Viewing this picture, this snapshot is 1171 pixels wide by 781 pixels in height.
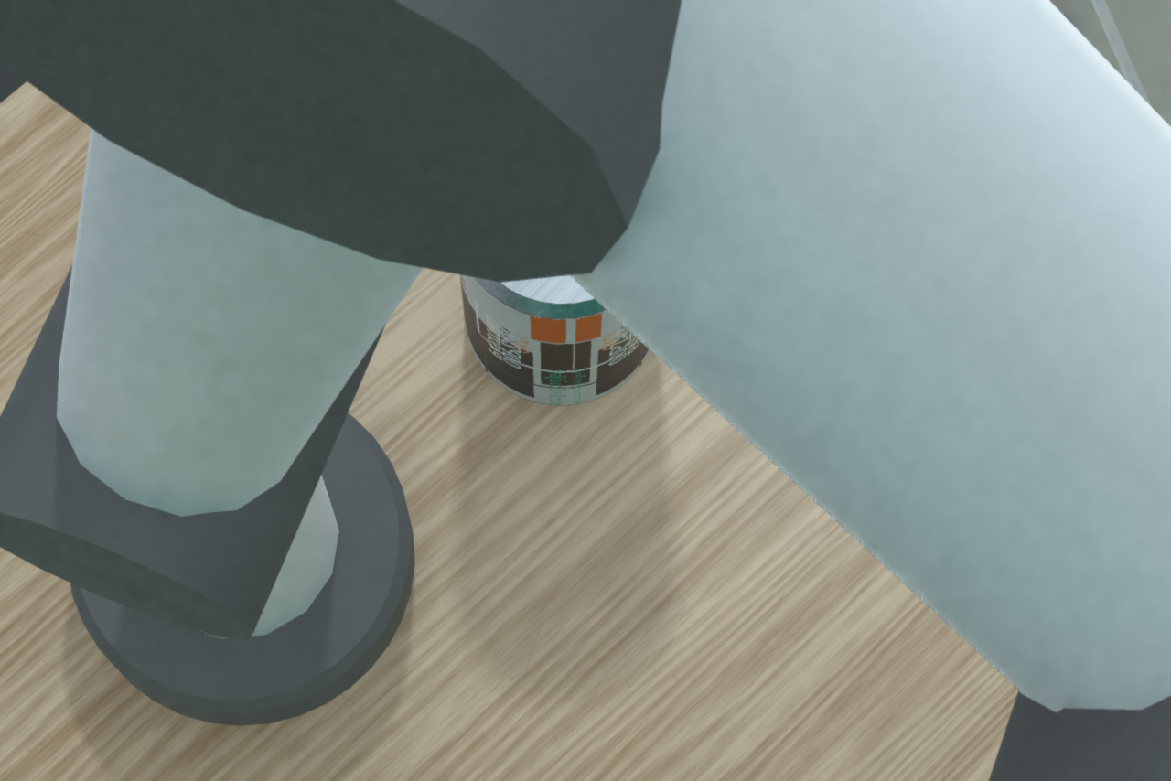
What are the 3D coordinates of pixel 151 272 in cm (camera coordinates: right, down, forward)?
(-8.3, -2.3, 46.6)

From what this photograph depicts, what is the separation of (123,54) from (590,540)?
0.62 meters

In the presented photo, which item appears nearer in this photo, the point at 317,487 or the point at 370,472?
the point at 317,487

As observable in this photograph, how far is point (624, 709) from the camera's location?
899mm

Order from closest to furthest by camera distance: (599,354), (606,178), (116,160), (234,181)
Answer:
(606,178) → (234,181) → (116,160) → (599,354)

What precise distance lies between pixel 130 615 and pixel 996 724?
317 mm

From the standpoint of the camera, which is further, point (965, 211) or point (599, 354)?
point (599, 354)

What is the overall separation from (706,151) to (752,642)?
2.032 ft

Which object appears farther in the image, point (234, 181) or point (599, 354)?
point (599, 354)

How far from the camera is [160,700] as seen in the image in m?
0.88

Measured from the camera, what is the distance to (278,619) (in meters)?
0.86

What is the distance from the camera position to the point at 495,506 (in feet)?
3.02

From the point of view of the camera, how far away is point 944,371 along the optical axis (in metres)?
0.31

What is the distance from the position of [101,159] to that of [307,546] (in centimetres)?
38.0

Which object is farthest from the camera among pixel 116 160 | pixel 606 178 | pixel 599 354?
pixel 599 354

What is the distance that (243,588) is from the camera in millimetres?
702

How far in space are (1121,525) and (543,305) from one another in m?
0.52

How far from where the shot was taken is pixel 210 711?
0.87 metres

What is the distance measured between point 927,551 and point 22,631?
628mm

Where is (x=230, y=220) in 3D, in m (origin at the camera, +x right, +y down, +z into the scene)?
(-0.059, -0.028, 0.408)

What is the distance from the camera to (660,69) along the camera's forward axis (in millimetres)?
295

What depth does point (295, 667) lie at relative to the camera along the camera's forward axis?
86.7 centimetres

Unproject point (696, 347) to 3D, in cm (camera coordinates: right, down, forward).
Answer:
(1.5, -0.6, 32.5)
